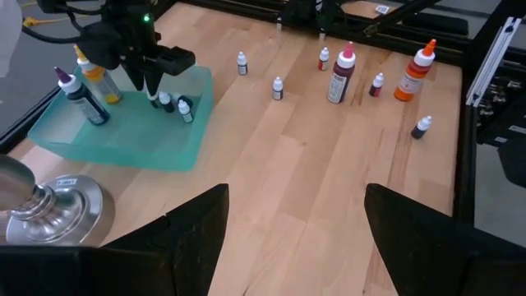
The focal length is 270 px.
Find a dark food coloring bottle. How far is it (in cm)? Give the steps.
Pixel: (79, 94)
Edge pixels: (72, 102), (87, 88)
Size in pixels = sqrt((87 - 72)^2 + (102 - 88)^2) = 21 px
Actual size: about 3.4 cm
Distance = focal length * actual size / size in pixels = 270 * 3.4 / 21 = 43.7 cm
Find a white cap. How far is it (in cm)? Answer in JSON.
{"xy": [278, 82], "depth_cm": 49.0}
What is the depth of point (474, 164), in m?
0.433
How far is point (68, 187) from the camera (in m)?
0.381
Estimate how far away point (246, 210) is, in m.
0.399
